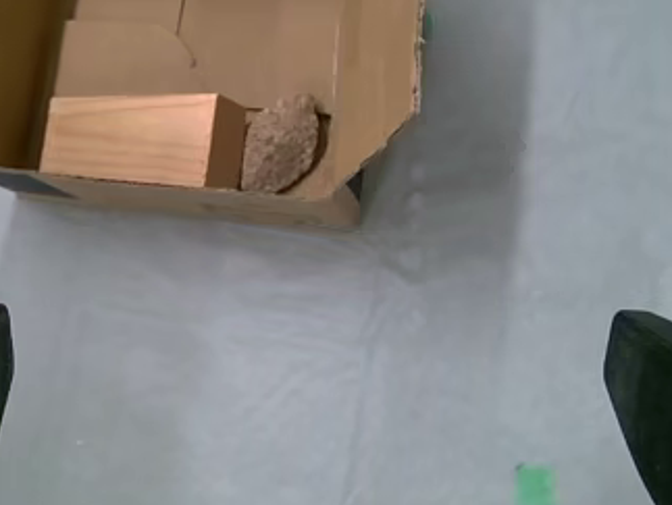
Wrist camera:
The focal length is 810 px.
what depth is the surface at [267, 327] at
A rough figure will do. about 49 centimetres
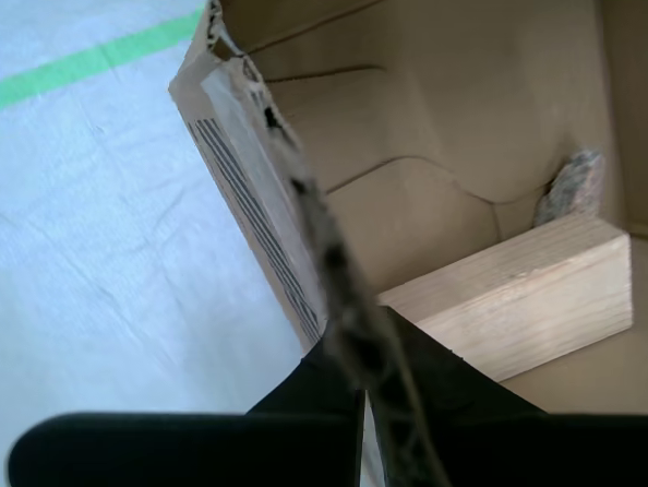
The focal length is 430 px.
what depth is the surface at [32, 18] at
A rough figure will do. about 23 centimetres
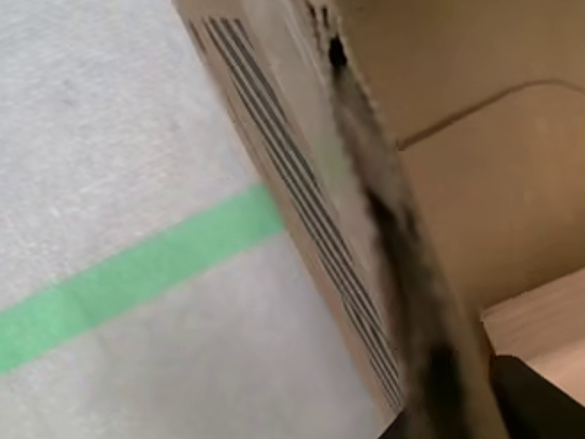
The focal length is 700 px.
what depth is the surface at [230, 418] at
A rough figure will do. about 26 centimetres
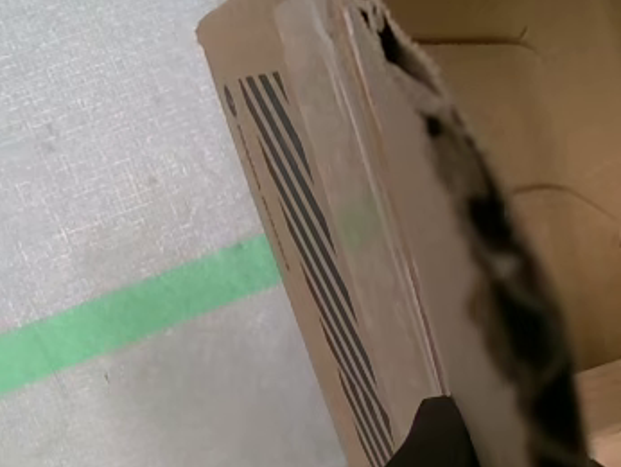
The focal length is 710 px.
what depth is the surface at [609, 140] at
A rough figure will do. about 23 centimetres
